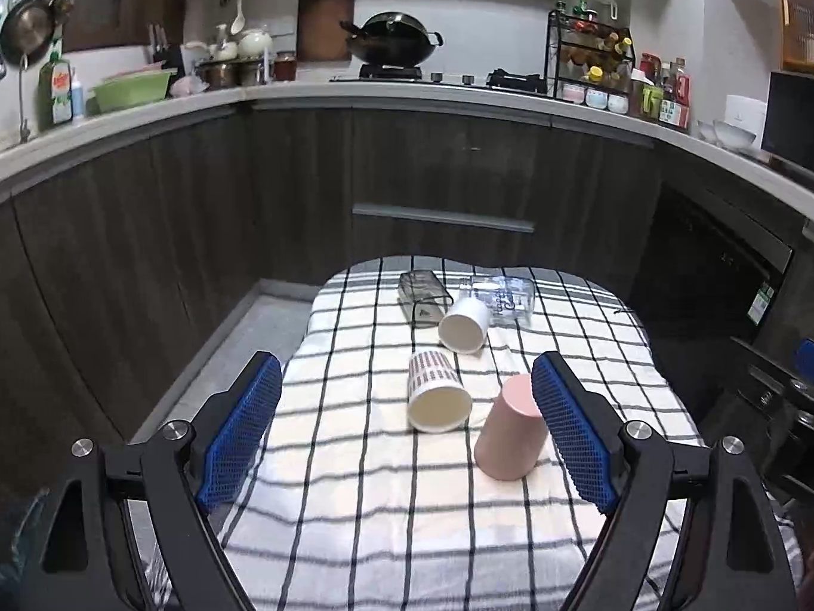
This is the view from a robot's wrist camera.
The white cup seen at (462, 331) has a width of 6.4 cm.
